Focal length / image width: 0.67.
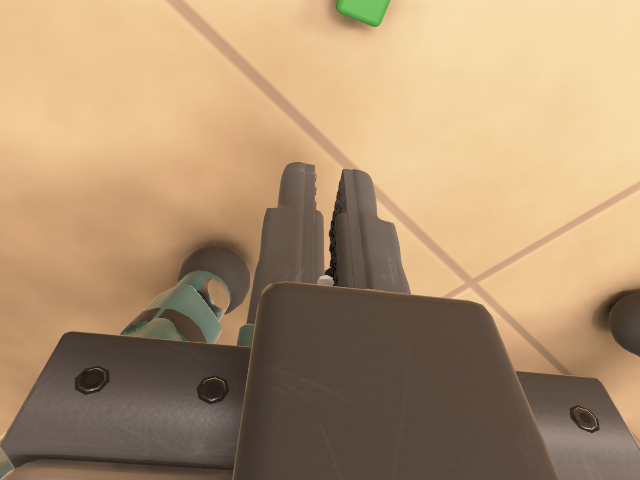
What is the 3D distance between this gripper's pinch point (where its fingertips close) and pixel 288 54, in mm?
106

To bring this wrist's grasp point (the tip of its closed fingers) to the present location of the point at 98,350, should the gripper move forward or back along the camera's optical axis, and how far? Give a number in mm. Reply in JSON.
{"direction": "back", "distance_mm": 89}

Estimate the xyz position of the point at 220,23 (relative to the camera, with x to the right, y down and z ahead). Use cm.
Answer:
(-4.9, -10.7, 21.4)

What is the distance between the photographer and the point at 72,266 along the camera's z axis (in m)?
0.314

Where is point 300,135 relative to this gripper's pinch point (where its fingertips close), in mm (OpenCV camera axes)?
(-12, -46, 94)

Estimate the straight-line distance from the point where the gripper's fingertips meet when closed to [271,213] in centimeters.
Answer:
4.0

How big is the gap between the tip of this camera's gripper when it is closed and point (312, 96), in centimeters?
10.2

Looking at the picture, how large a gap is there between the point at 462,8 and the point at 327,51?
68mm

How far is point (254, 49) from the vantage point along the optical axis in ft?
0.728

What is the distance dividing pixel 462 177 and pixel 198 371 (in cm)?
23.5

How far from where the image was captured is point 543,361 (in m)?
0.387

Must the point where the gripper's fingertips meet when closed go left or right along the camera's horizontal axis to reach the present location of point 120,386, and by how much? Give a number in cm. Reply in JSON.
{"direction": "left", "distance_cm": 3.1}

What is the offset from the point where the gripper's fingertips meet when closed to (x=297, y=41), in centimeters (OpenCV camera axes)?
(-1.2, -8.5, 6.2)

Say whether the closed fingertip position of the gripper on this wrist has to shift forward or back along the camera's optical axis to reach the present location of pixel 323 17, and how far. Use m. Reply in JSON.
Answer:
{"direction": "forward", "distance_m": 0.055}

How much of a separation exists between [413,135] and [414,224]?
0.065 m

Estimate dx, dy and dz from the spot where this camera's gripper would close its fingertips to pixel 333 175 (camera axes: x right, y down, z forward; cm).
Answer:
(0.7, -2.5, 11.0)

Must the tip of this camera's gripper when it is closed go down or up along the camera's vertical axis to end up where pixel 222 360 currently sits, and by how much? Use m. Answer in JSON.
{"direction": "down", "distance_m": 0.034}

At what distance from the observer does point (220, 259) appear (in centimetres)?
27.6

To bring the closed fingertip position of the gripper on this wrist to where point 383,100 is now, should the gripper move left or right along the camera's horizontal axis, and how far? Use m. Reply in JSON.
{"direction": "right", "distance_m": 0.034}

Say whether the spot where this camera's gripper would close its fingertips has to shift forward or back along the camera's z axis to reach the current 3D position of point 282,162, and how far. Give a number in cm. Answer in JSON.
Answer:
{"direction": "forward", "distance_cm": 10.5}
